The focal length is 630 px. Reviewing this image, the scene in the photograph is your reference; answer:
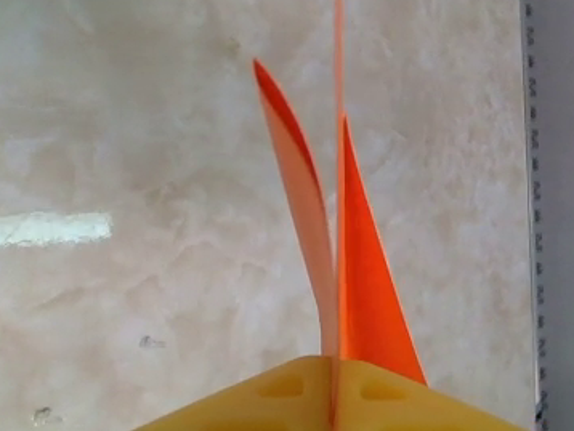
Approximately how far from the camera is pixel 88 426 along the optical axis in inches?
10.99

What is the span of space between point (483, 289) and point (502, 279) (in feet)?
0.12

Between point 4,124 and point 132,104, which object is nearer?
point 4,124

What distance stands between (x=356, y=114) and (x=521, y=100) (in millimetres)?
268

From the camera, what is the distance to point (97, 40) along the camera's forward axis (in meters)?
0.27

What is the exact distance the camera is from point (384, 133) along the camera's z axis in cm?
43.1

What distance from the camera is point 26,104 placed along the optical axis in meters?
0.25

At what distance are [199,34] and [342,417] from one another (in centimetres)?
27.1

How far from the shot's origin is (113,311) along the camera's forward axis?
285 mm

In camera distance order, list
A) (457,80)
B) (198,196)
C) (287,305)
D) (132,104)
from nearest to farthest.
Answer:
1. (132,104)
2. (198,196)
3. (287,305)
4. (457,80)

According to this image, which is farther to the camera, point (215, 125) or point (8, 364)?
point (215, 125)

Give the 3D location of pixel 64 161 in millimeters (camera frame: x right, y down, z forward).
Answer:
(-92, -23, 266)

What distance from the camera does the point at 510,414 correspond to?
58.3 centimetres

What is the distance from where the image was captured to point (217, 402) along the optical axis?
3.13 inches

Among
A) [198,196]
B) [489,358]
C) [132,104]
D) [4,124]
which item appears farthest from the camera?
[489,358]

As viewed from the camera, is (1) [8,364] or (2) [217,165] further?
(2) [217,165]

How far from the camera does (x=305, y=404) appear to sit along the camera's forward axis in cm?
7.8

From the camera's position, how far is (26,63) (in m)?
0.25

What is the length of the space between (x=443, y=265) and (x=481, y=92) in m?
0.16

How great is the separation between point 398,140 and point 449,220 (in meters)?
0.09

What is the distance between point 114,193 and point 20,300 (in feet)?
0.19

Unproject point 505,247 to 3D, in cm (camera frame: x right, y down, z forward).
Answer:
(20.2, 3.0, 57.4)

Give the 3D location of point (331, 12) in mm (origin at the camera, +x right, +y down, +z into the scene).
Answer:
(28, -128, 387)
